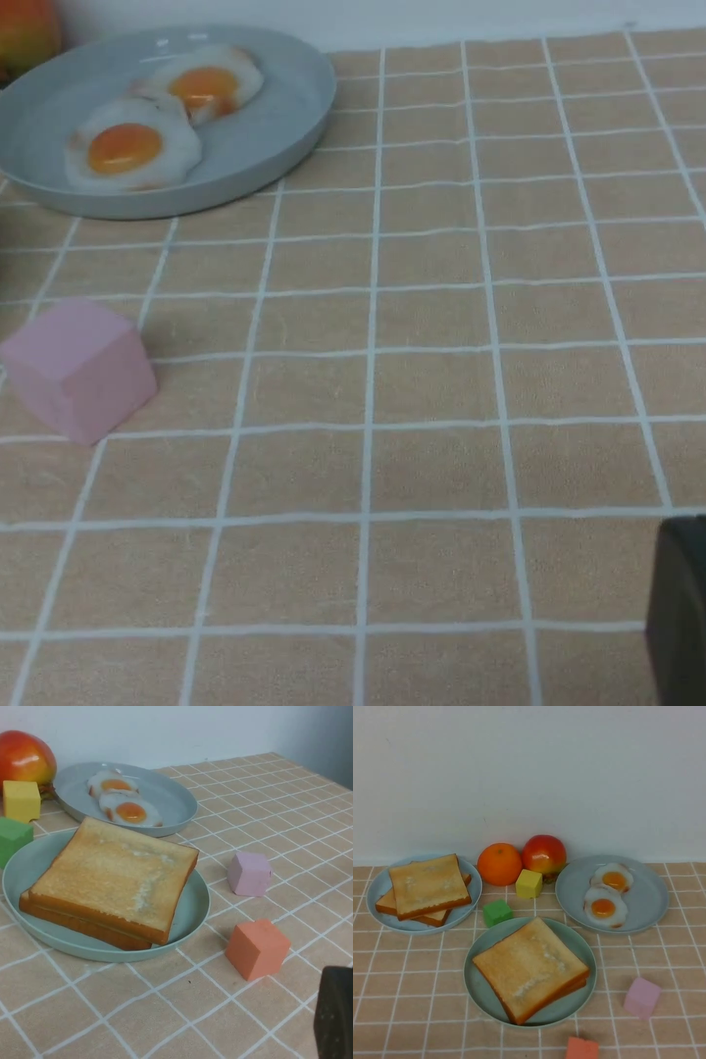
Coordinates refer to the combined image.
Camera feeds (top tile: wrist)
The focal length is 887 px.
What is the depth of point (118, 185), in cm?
43.6
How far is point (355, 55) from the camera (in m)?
0.541
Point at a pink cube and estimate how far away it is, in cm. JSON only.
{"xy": [76, 369], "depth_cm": 30.1}
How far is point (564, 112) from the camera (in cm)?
47.0
